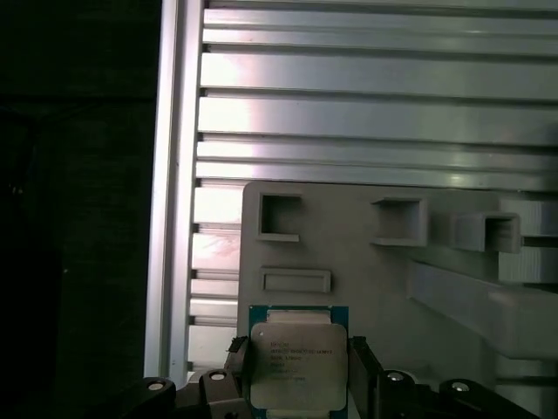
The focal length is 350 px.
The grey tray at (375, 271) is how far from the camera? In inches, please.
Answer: 11.4in
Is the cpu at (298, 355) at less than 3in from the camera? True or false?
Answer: False
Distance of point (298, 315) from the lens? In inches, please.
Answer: 6.4in
